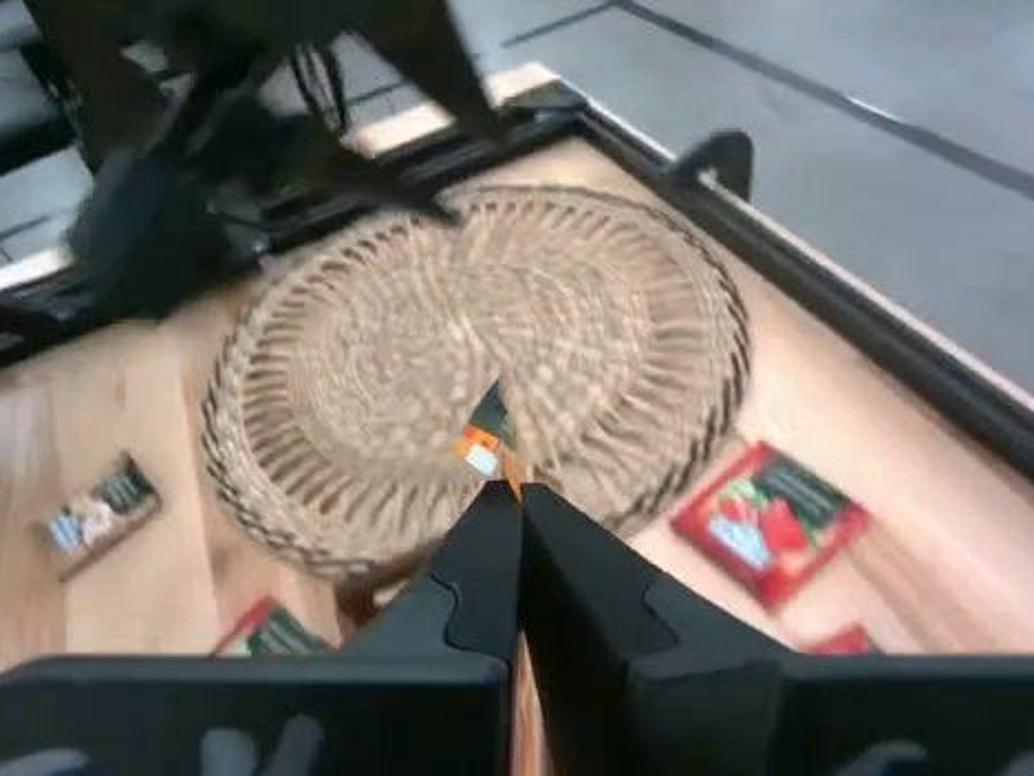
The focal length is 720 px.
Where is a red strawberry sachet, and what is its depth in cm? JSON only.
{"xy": [770, 521], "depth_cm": 35.6}
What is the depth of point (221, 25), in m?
0.178
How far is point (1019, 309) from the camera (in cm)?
150.3
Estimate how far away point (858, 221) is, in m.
1.788
